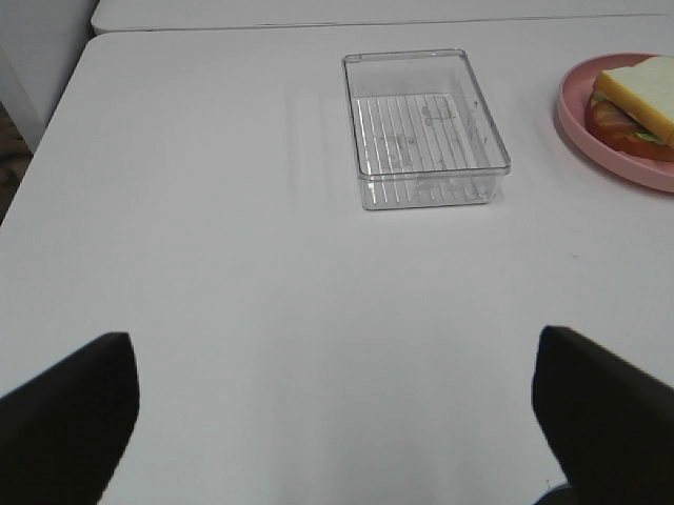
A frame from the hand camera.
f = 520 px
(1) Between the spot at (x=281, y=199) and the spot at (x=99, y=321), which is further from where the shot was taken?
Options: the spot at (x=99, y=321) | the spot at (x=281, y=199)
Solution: the spot at (x=281, y=199)
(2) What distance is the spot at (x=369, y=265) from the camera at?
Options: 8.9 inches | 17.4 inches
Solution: 17.4 inches
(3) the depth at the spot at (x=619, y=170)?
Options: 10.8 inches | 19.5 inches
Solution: 19.5 inches
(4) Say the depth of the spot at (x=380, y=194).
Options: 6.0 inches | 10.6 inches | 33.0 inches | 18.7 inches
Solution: 18.7 inches
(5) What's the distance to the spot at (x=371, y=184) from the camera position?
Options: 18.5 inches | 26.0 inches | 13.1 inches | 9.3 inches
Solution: 18.5 inches
